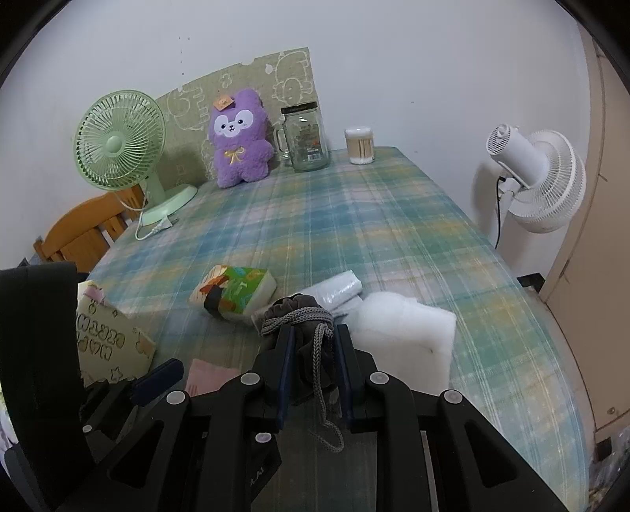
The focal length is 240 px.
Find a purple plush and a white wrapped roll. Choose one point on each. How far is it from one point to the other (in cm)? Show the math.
Purple plush: pixel (238, 138), depth ~ 43.0 cm
White wrapped roll: pixel (334, 290), depth ~ 19.4 cm
Difference across the image ~ 33.6 cm
Depth difference = 43.0 - 19.4 = 23.6 cm
Total distance = sqrt(difference across the image**2 + depth difference**2) = sqrt(33.6**2 + 23.6**2) = 41.1 cm
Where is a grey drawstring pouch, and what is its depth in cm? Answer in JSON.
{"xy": [307, 339], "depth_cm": 12.0}
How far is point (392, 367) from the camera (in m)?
0.129
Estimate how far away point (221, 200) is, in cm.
44.6
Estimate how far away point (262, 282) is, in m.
0.212
